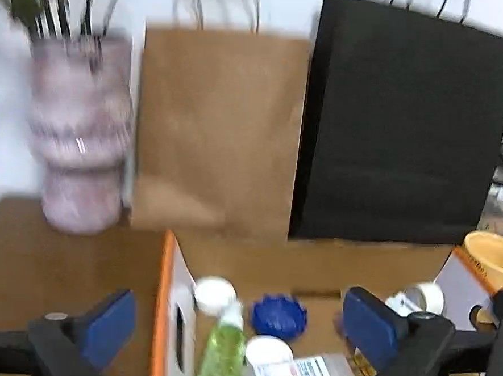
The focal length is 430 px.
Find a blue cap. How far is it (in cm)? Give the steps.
Pixel: (279, 315)
Endpoints: (250, 309), (307, 323)
Apparent span = √((307 - 250)² + (323 - 309)²) = 59 px
Physical span ≈ 5.7 cm
Depth = focal length · physical span / apparent span = 430 · 5.7 / 59 = 41.5 cm
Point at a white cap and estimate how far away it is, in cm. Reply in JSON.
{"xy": [213, 293], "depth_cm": 41.5}
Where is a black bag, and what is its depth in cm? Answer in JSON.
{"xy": [403, 130], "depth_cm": 47.5}
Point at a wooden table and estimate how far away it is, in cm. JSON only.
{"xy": [16, 266], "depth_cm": 43.2}
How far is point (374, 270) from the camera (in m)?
0.452
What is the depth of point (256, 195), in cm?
52.9
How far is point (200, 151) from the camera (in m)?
0.524
